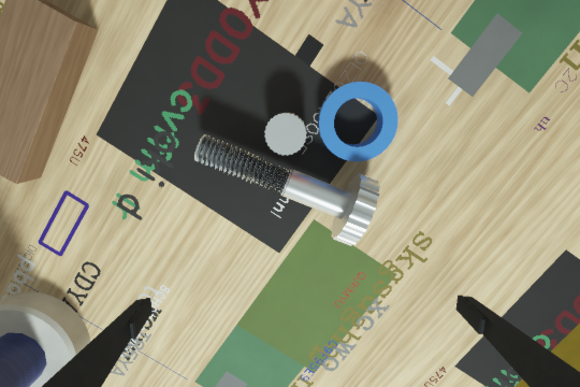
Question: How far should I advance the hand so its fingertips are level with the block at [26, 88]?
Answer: 0.131 m

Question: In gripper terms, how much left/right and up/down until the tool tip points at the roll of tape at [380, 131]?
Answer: right by 0.059 m; up by 0.054 m

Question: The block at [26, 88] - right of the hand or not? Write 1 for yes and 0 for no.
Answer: 0

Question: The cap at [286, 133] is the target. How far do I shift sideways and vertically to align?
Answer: left by 0.004 m; up by 0.053 m

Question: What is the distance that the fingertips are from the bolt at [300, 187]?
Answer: 0.112 m

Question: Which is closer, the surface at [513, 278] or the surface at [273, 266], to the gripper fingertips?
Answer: the surface at [273, 266]

